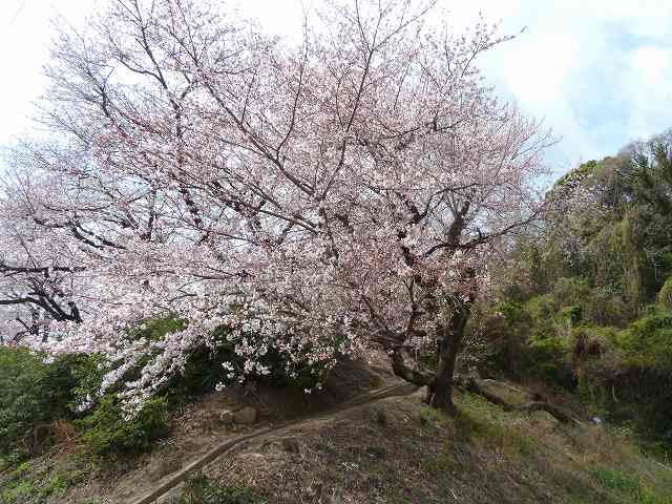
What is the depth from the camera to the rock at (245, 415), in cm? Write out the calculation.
Edges: (234, 415), (257, 415)
Actual size parallel to the image plane ~ 25.9 cm
Apparent size = 257 - 234 = 23 px
Focal length ~ 460 px
Distance = focal length * actual size / apparent size = 460 * 25.9 / 23 = 518.0 cm
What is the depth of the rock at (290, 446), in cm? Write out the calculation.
Edges: (281, 445), (298, 445)
Actual size parallel to the image plane ~ 16.7 cm
Apparent size = 298 - 281 = 17 px
Distance = focal length * actual size / apparent size = 460 * 16.7 / 17 = 451.9 cm
